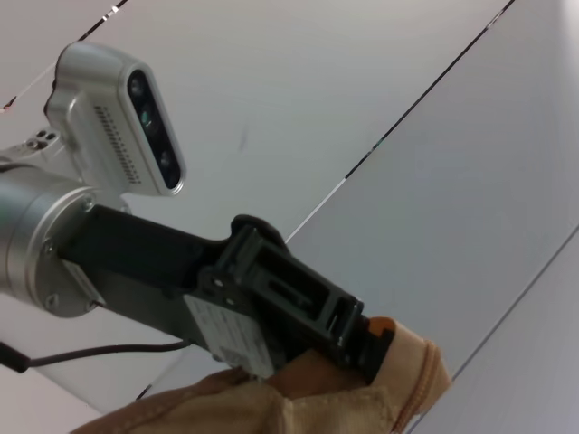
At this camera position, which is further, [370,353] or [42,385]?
[42,385]

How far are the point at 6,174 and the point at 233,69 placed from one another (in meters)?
0.564

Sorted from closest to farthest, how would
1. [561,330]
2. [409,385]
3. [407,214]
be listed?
1. [409,385]
2. [561,330]
3. [407,214]

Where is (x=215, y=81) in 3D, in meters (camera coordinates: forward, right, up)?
(0.754, -0.109, 0.188)

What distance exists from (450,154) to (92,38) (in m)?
0.495

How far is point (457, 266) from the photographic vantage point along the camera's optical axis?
64.2 centimetres

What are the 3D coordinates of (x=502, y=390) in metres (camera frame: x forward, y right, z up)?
(0.518, 0.194, -0.161)

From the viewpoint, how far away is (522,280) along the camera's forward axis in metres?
0.583

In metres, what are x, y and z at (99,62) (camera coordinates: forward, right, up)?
(0.272, -0.096, 0.077)

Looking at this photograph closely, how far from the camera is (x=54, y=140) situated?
0.888 ft

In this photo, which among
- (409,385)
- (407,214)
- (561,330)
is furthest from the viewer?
(407,214)

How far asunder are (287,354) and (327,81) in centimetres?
67.7

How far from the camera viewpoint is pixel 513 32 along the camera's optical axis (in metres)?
0.855

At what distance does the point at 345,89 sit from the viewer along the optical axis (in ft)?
2.725

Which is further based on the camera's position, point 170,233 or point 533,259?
point 533,259

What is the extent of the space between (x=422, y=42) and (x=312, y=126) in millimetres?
224

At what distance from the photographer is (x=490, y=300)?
0.589m

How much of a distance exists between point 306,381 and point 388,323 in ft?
0.109

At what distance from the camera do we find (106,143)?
0.965 feet

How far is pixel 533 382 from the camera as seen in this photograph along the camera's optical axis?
19.85 inches

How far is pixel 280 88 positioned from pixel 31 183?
1.960 feet

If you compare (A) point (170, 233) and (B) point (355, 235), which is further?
(B) point (355, 235)

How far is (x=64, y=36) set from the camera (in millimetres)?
679
